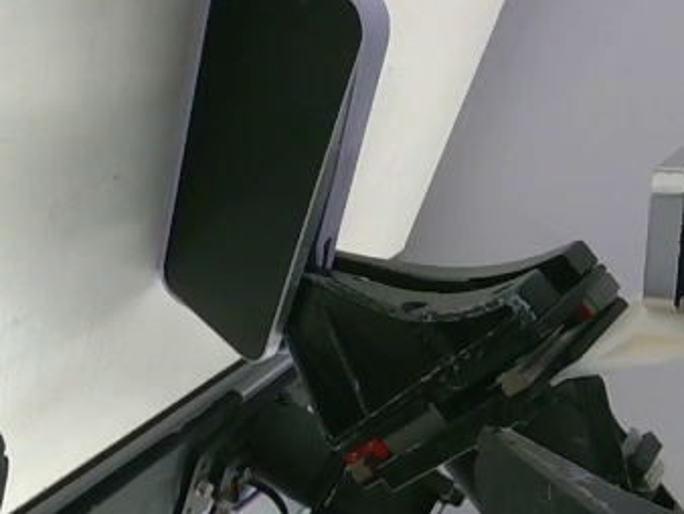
<question>Is point (142, 221) out past 20 centimetres from the camera? Yes or no?</question>
<answer>yes</answer>
<question>Is point (284, 1) out past 10 centimetres from the camera? Yes or no?</question>
<answer>yes</answer>
<question>Is point (527, 300) out past 20 centimetres from the camera? Yes or no?</question>
<answer>yes</answer>
<question>Is point (513, 77) out past 100 centimetres from the camera? Yes or no?</question>
<answer>no</answer>
